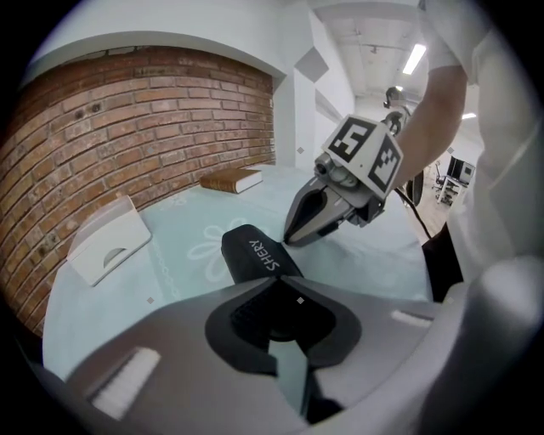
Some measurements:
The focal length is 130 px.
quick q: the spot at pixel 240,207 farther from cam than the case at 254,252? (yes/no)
yes
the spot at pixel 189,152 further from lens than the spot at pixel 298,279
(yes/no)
yes
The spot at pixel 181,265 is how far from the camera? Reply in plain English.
From the lens, the spot at pixel 181,265 is about 18.6 cm away.
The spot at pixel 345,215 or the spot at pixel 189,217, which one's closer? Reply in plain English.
When the spot at pixel 189,217 and the spot at pixel 345,215 are compared by distance to the camera, the closer is the spot at pixel 345,215.
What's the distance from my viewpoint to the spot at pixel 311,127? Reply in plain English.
The range from the camera to the spot at pixel 311,127 is 97.5 cm.
